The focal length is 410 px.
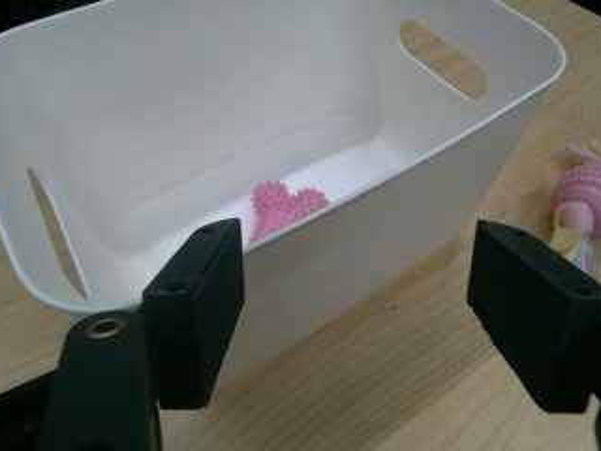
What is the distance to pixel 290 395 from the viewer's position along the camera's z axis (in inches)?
9.88

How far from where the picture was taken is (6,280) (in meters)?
0.298

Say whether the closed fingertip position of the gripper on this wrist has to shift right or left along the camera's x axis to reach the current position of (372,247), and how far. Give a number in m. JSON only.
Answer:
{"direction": "right", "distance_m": 0.022}

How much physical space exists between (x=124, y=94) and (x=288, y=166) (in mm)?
135

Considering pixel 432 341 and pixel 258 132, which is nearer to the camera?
pixel 432 341

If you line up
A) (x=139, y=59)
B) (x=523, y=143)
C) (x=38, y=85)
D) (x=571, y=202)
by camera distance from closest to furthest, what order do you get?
(x=38, y=85) < (x=139, y=59) < (x=571, y=202) < (x=523, y=143)

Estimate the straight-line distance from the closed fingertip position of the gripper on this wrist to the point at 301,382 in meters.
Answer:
0.169

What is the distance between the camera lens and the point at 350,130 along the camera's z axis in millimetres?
363

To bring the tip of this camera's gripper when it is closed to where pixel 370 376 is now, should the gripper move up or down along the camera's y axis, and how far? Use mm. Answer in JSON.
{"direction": "down", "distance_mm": 88}

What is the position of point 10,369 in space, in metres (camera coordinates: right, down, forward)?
(-0.183, 0.091, 0.263)

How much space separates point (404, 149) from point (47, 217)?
0.952 feet

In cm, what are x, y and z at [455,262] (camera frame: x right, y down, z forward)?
(11.5, 2.7, 29.8)

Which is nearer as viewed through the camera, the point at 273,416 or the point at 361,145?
the point at 273,416

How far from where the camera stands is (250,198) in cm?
32.9

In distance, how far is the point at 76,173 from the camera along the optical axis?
0.868 feet

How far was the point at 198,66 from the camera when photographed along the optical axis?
275mm

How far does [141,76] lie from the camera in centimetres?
25.8

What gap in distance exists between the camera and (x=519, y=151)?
35.9 centimetres

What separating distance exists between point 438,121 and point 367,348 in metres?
0.170

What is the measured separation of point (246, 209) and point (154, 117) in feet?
0.306

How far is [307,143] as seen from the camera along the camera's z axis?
356 mm

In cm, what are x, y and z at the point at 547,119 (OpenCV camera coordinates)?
(23.9, -10.2, 38.1)

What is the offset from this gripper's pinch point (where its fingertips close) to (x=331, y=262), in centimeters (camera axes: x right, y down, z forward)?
(0.0, 0.9, 7.3)

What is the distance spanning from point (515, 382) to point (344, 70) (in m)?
0.262

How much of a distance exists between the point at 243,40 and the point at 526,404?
0.977 feet

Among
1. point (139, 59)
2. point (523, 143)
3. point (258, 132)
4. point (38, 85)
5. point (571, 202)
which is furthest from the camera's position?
point (523, 143)

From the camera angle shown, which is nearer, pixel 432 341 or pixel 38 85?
pixel 38 85
